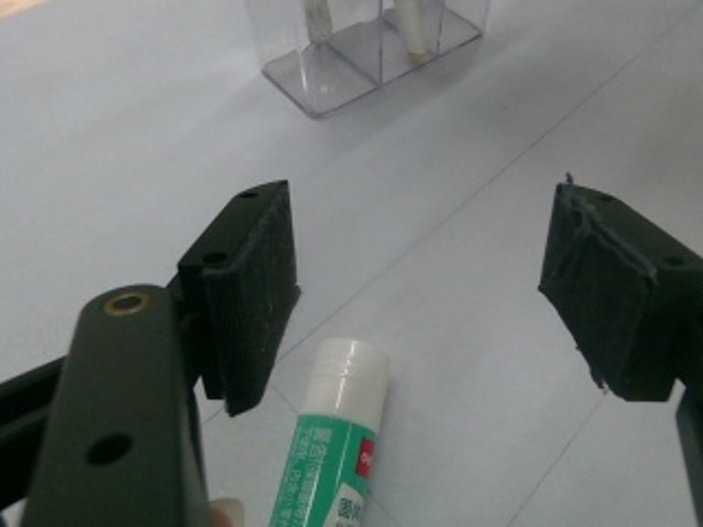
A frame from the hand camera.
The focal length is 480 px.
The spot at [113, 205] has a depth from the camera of 8.7 in.
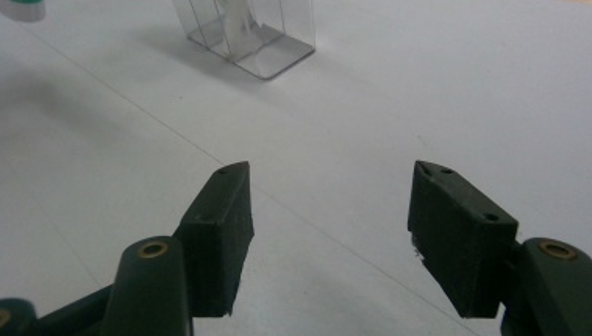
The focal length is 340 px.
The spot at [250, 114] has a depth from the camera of 9.5 in.
